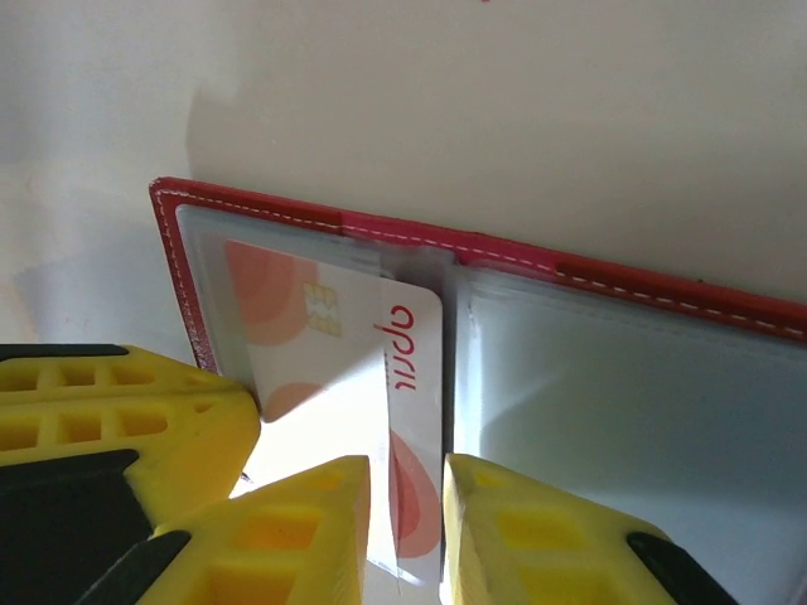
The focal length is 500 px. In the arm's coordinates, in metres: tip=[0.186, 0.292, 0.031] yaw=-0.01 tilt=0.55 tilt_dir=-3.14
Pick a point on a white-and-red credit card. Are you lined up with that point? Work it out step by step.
White-and-red credit card: pixel (410, 342)
Going straight down, the gripper lands at: (440, 438)
Offset right in the image ≈ -0.008 m
Offset up in the image ≈ 0.021 m
Image right, in the arm's axes = (cos(yaw), sin(yaw)) = (cos(-0.01), sin(-0.01)) = (1.000, -0.010)
Image up, in the arm's axes = (-sin(yaw), cos(yaw)) = (0.010, 1.000)
Move = offset right * image right + offset up * image up = -0.008 * (1.000, -0.010) + 0.021 * (0.010, 1.000) = (-0.008, 0.021) m
New position = tip + move = (0.186, 0.292) + (-0.008, 0.021) = (0.178, 0.313) m
Length of the move = sqrt((-0.008)^2 + 0.021^2) = 0.022 m
Lined up (within 0.02 m)? 0.022 >= 0.02, so no
